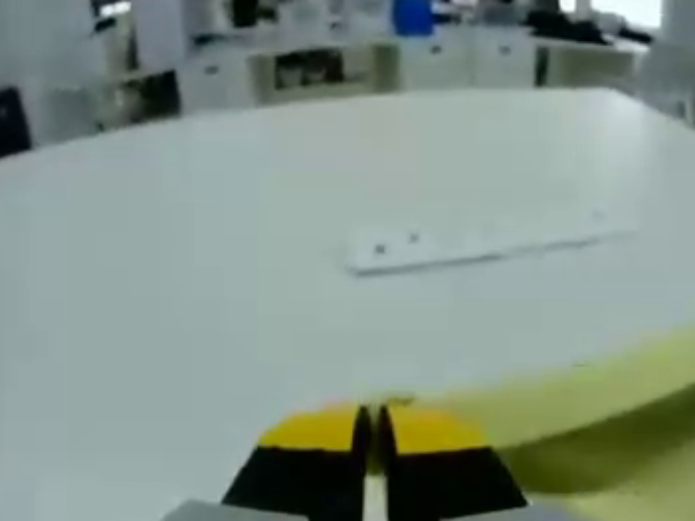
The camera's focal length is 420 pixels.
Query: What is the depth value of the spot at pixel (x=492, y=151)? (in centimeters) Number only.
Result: 54
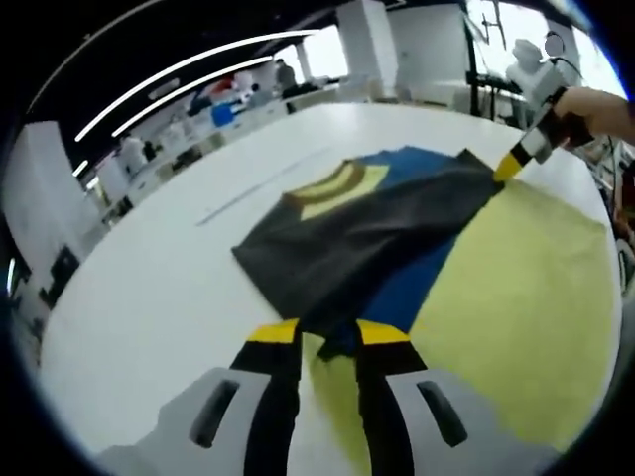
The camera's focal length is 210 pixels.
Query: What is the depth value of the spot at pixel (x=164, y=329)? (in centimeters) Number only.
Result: 16
